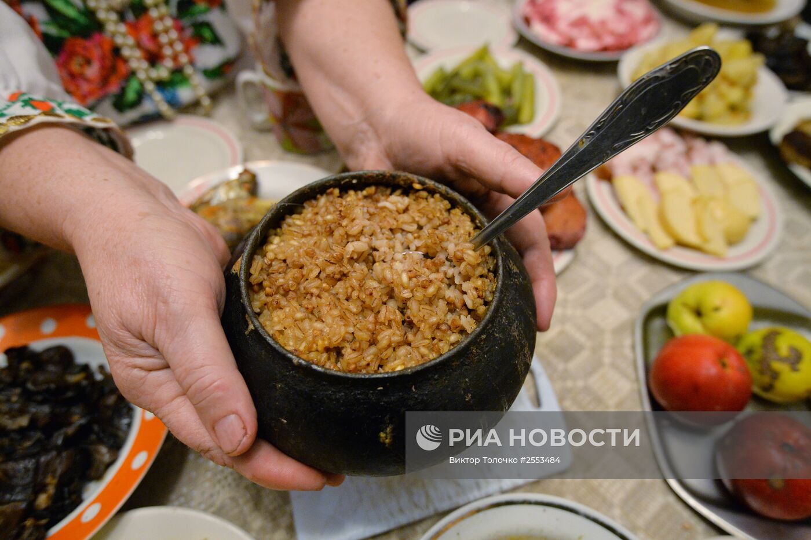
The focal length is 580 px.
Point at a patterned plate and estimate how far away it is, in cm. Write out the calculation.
Location: (687, 255)
Opposite edges: (600, 216), (777, 243)
Size in pixels = √((777 − 600)² + (243 − 216)²) = 179 px
Actual size ≈ 18.1 cm
Distance = focal length × actual size ÷ size in pixels = 580 × 18.1 ÷ 179 = 58.6 cm
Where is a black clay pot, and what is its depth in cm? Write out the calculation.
Location: (375, 400)
Opposite edges: (249, 387), (533, 329)
Size in pixels = √((533 − 249)² + (387 − 329)²) = 290 px
Actual size ≈ 14.3 cm
Distance = focal length × actual size ÷ size in pixels = 580 × 14.3 ÷ 290 = 28.6 cm
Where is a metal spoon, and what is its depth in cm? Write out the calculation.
Location: (617, 130)
Opposite edges: (474, 244), (715, 52)
Size in pixels = √((715 − 474)² + (244 − 52)²) = 308 px
Actual size ≈ 14.9 cm
Distance = focal length × actual size ÷ size in pixels = 580 × 14.9 ÷ 308 = 28.1 cm
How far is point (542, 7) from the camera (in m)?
0.834
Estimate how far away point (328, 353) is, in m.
0.293
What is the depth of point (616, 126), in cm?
28.4
